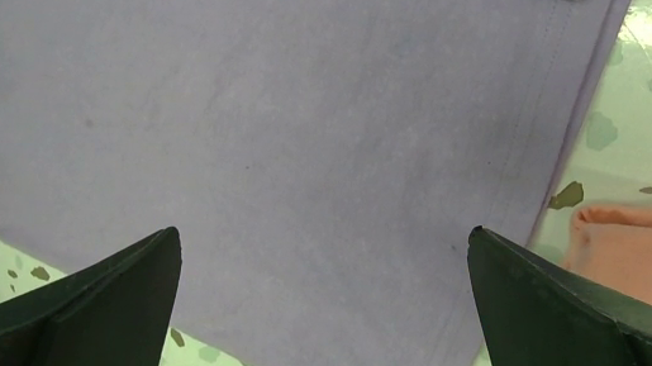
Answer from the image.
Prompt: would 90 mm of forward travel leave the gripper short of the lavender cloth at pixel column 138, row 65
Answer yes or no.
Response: yes

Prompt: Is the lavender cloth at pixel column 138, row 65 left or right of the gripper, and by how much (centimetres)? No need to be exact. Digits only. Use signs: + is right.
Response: -11

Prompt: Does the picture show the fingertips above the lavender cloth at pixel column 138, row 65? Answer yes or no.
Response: no

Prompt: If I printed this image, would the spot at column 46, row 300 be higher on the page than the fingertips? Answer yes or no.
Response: no

